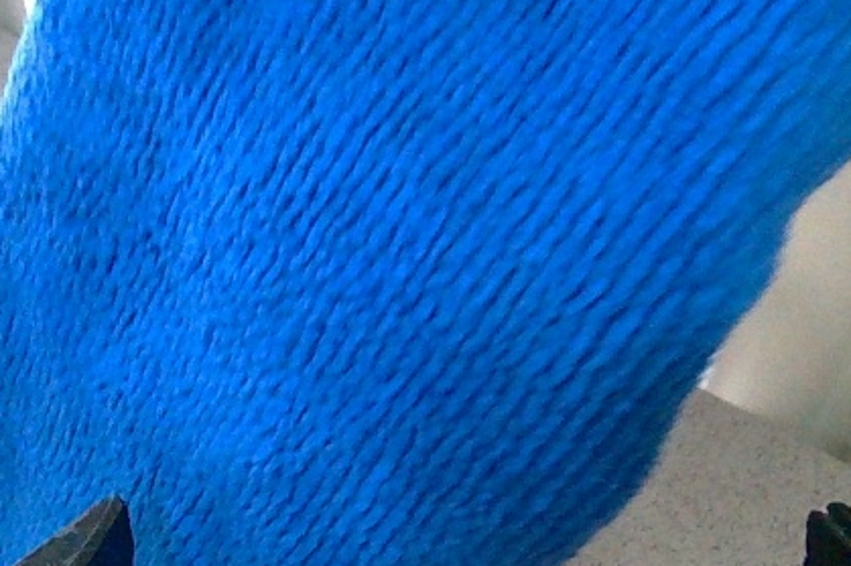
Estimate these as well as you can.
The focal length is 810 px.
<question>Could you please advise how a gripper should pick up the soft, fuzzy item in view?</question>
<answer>Pinch a fold or edge gently</answer>
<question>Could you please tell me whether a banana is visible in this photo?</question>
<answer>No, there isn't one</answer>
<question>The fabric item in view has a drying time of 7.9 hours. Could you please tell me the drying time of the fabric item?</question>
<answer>7.9 hours</answer>
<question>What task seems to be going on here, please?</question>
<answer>Possibly handling a blue cloth</answer>
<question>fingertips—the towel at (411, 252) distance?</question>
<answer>Distance from the fingertips to the towel at (411, 252): 3.6 cm.</answer>
